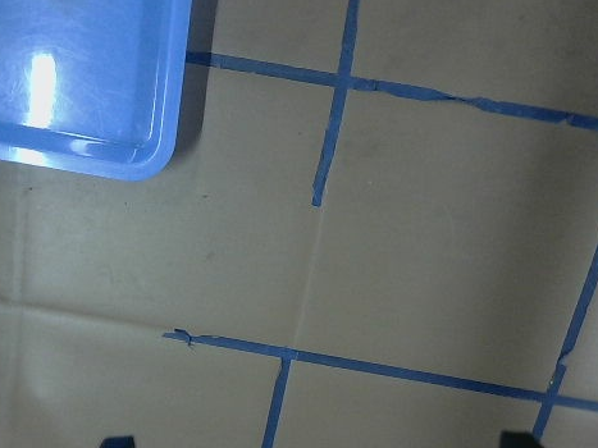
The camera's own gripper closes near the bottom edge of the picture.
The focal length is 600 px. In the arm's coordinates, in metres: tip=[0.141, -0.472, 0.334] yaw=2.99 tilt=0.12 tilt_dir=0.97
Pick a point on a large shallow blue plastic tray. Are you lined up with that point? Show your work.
Large shallow blue plastic tray: at (24, 44)
Where the gripper would land: (306, 211)
Gap right in the image: about -0.218 m
Gap up in the image: about 0.140 m
Image right, in the arm's axes = (cos(yaw), sin(yaw)) = (cos(2.99), sin(2.99)) = (-0.989, 0.151)
Image up, in the arm's axes = (-sin(yaw), cos(yaw)) = (-0.151, -0.989)
Move = gap right * image right + gap up * image up = -0.218 * (-0.989, 0.151) + 0.140 * (-0.151, -0.989) = (0.194, -0.171) m
Target = tip + move = (0.141, -0.472) + (0.194, -0.171) = (0.335, -0.643) m
Length of the move = sqrt(0.194^2 + (-0.171)^2) = 0.259 m
Lined up (within 0.02 m)? 0.259 >= 0.02, so no
